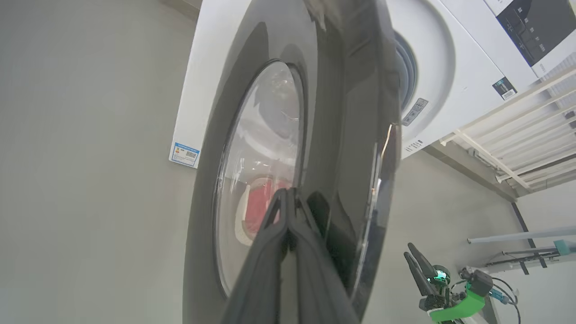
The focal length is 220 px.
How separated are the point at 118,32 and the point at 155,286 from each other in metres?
0.898

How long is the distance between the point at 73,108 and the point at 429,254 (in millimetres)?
1822

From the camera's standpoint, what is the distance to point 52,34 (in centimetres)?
64.3

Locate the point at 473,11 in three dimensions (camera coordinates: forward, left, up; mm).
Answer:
(319, -288, 251)

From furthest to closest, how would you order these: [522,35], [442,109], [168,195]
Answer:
1. [168,195]
2. [442,109]
3. [522,35]

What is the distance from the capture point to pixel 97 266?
20.79 inches

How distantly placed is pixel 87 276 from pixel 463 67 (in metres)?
0.952

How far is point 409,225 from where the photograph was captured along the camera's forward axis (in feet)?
4.462

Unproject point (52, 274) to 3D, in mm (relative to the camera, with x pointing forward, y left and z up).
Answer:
(477, 558, -241)

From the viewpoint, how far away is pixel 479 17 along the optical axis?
1.061 feet

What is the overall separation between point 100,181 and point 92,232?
0.141 m

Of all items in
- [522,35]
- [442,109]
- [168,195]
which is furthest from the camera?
[168,195]

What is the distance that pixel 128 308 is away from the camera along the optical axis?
1.731 ft

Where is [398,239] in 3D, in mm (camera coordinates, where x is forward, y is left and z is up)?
(1249, -637, -390)

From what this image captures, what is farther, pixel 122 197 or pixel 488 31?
pixel 122 197

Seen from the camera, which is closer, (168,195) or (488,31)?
(488,31)

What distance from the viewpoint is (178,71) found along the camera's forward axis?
0.853 m

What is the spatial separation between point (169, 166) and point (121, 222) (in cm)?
21.1

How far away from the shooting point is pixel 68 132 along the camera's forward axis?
588 mm

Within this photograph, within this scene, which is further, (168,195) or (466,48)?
(168,195)

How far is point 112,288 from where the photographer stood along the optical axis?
1.727 ft

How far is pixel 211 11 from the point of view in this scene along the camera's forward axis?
1.079 ft

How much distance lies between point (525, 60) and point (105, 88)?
1.074m
